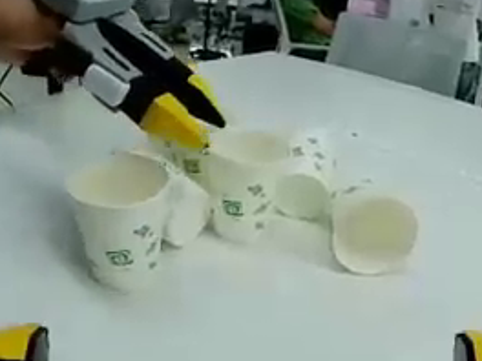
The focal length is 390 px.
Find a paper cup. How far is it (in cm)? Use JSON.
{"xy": [305, 186], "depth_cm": 35.3}
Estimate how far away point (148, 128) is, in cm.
27.1
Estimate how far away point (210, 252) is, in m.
0.309
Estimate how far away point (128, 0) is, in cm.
27.7
